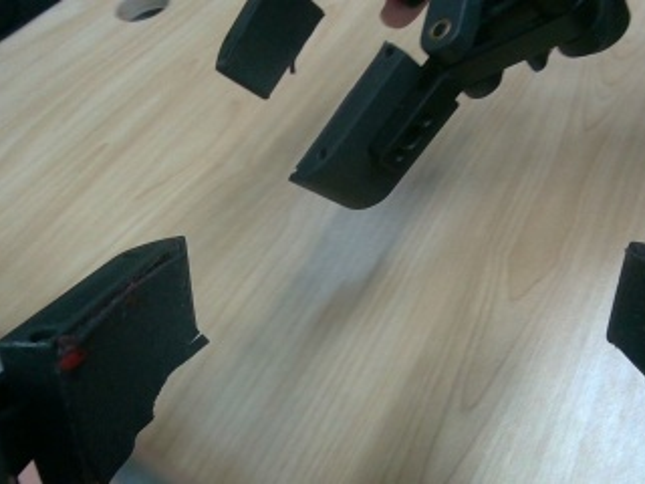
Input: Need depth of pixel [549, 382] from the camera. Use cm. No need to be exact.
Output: around 19 centimetres
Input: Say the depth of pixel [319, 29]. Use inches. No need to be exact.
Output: around 14 inches
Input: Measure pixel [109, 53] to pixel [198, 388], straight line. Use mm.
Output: around 303 millimetres
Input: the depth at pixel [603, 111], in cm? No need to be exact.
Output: around 26 centimetres
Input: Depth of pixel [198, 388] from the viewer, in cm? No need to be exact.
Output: around 21 centimetres
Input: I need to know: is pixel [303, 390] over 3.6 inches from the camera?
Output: yes
